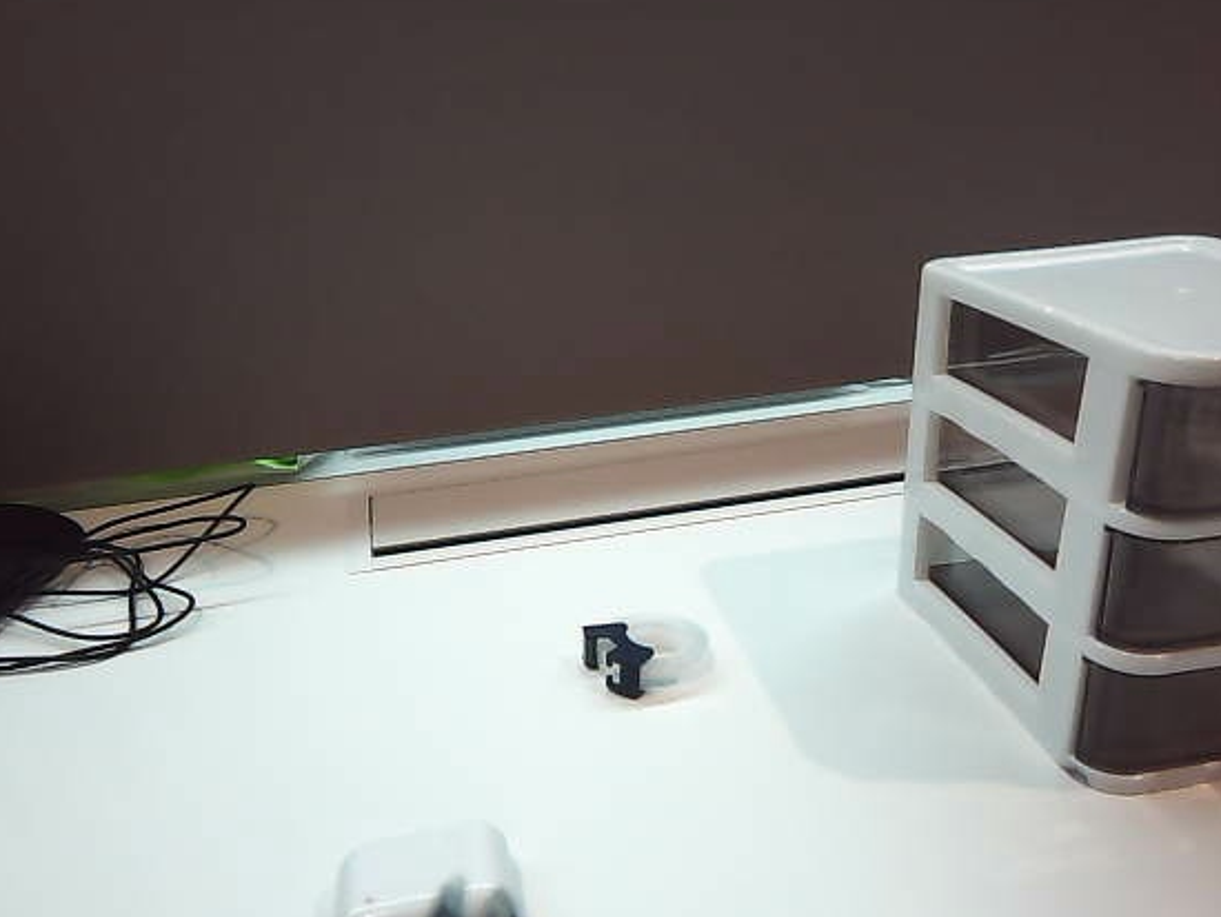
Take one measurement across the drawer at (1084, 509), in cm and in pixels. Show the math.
Physical span: about 22.3 cm
Edges: (1084, 247), (1084, 780)
Span in the image = 780 - 247 = 533 px
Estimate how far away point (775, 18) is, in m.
0.605
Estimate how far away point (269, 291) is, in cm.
62.0
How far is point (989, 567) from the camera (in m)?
0.410
